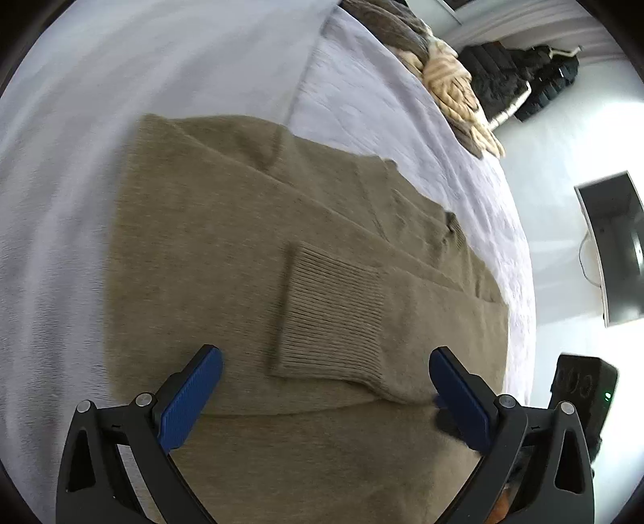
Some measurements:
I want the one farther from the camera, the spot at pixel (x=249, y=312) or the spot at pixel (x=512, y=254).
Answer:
The spot at pixel (x=512, y=254)
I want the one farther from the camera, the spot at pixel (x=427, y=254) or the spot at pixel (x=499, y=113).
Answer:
The spot at pixel (x=499, y=113)
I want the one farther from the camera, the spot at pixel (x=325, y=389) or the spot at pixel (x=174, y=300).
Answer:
The spot at pixel (x=325, y=389)
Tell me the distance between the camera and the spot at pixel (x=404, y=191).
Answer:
24.2 cm
